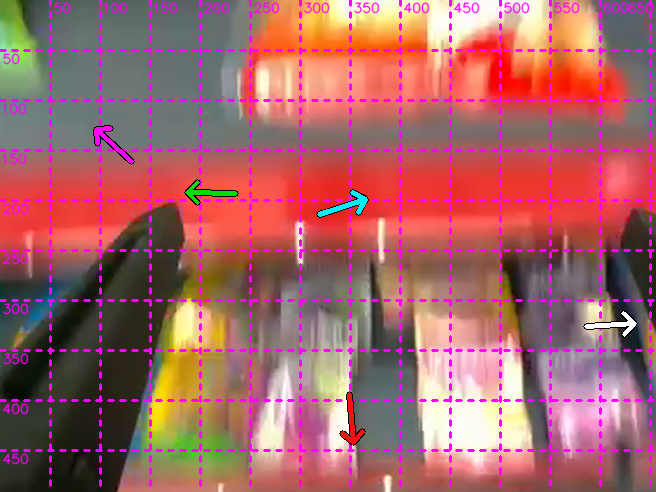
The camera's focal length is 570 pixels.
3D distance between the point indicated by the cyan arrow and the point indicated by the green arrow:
2.9 inches.
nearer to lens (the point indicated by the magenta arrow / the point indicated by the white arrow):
The point indicated by the magenta arrow.
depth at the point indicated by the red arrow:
22.1 inches.
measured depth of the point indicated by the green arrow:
9.7 inches.
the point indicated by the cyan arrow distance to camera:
9.7 inches.
